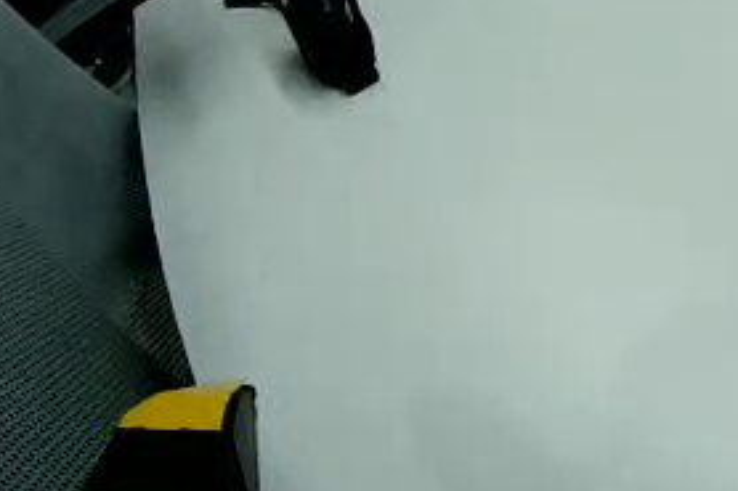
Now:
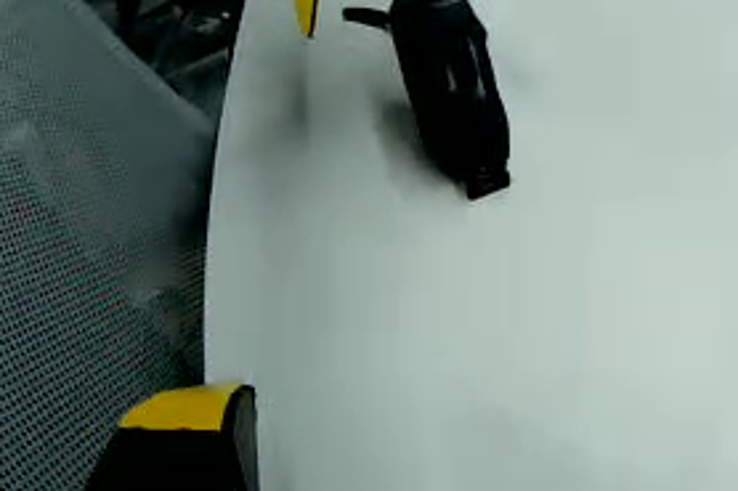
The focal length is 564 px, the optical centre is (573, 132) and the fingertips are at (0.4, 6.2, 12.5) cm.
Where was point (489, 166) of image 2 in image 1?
[361, 68]
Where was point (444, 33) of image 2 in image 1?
out of view
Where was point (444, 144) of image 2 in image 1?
[326, 58]
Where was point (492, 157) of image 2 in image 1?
[362, 58]
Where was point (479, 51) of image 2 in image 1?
out of view
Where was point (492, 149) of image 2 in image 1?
[361, 53]
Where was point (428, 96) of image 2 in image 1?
[309, 25]
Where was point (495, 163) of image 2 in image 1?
[364, 61]
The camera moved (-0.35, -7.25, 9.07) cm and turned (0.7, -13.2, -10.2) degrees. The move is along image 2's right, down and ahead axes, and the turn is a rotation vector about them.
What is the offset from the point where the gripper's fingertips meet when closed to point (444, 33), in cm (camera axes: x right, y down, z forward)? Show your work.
In image 1: out of view, so can't triangulate
Depth ~ 26.8 cm
Right of the camera ~ -6.3 cm
Down from the camera ~ -4.9 cm
Offset = (right, down, depth) - fingertips = (-6.3, -4.9, 26.8) - (0.4, 6.2, 12.5) = (-6.7, -11.1, 14.3) cm
Between the fingers? no
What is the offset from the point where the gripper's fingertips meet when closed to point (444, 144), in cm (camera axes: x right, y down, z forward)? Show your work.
In image 1: (326, 58)
Lens distortion: too large to triangulate
Depth ~ 28.6 cm
Right of the camera ~ -6.7 cm
Down from the camera ~ 0.6 cm
Offset = (right, down, depth) - fingertips = (-6.7, 0.6, 28.6) - (0.4, 6.2, 12.5) = (-7.1, -5.6, 16.1) cm
Between the fingers? no
